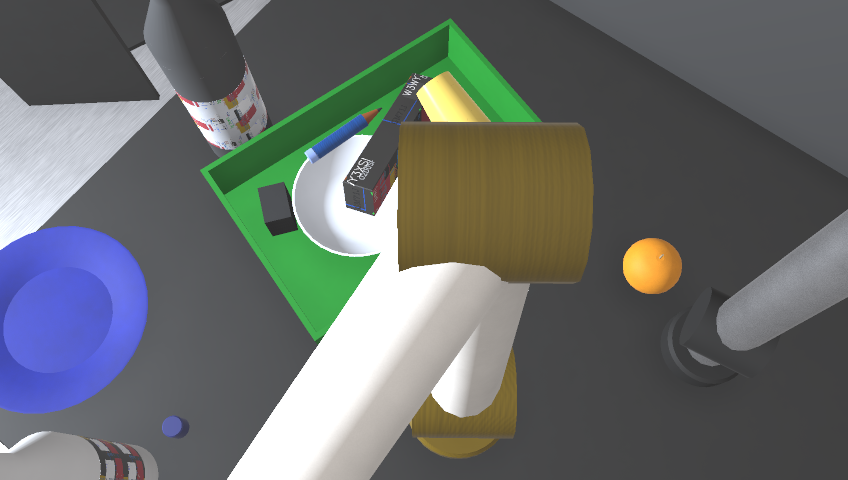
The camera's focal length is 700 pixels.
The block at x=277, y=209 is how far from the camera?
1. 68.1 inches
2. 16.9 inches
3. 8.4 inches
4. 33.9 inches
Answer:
4.
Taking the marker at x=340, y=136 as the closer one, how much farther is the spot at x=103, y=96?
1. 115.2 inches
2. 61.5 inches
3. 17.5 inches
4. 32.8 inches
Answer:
4.
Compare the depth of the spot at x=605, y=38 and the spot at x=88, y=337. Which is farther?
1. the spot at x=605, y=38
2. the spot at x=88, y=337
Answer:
1.
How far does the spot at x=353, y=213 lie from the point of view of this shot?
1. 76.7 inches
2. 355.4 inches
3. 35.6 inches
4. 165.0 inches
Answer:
3.
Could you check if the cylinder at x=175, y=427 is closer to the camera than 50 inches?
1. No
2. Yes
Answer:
2.
